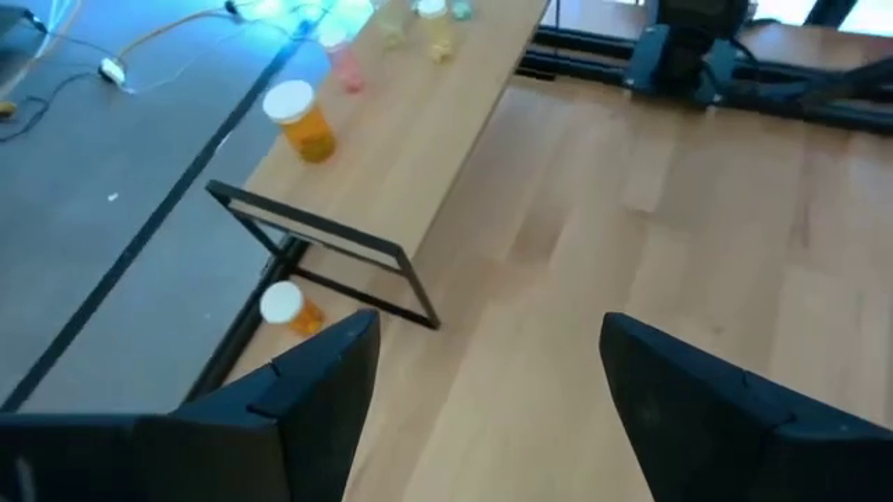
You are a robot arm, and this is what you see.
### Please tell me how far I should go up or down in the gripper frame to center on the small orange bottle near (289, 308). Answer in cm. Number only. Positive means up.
-15.5

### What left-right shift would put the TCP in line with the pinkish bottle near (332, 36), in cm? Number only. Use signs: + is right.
-12.6

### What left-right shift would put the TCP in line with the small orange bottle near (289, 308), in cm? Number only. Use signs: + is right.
-17.7

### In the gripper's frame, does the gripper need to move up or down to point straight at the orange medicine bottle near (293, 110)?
up

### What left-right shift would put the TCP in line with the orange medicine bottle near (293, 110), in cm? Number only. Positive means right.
-14.9

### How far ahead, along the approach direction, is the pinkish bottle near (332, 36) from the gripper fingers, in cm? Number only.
38.8

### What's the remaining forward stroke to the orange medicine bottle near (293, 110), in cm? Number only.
31.9

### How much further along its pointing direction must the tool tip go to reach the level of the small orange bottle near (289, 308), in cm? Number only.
32.1

